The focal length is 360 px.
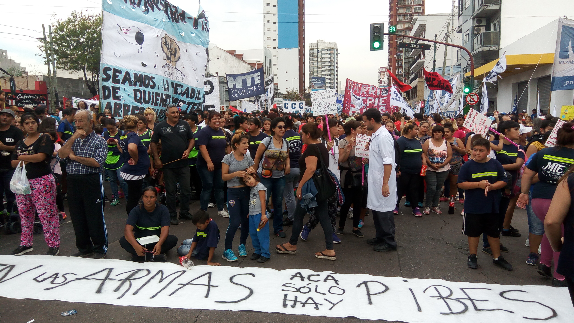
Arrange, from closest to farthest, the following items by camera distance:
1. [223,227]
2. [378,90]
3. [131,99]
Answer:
[223,227] < [131,99] < [378,90]

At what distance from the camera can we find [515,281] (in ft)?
14.0

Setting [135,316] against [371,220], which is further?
[371,220]

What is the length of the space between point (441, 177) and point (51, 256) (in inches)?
270

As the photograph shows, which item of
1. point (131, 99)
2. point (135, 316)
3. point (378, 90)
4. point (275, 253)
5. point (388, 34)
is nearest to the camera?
point (135, 316)

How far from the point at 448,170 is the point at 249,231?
462 cm

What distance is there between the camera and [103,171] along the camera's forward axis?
26.1 ft

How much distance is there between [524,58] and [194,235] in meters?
19.7

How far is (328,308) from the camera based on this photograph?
362 cm

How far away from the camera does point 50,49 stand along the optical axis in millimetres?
28250

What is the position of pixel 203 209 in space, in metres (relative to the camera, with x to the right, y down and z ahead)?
(-1.54, 0.89, 6.73)

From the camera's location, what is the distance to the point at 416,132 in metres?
7.02

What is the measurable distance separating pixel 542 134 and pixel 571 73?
14.7ft

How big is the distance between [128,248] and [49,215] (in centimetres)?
126

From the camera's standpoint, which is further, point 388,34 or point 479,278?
point 388,34

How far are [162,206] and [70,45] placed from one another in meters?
33.0

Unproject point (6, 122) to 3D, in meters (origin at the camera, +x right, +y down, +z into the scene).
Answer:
(-4.50, -0.63, 5.83)

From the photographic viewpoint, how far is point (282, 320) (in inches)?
135

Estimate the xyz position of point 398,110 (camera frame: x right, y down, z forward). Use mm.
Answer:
(5208, -2361, 16953)

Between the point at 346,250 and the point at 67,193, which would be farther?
the point at 67,193

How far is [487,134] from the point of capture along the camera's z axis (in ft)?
22.6

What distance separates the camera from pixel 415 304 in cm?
368

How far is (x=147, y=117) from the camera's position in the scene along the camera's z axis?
727cm
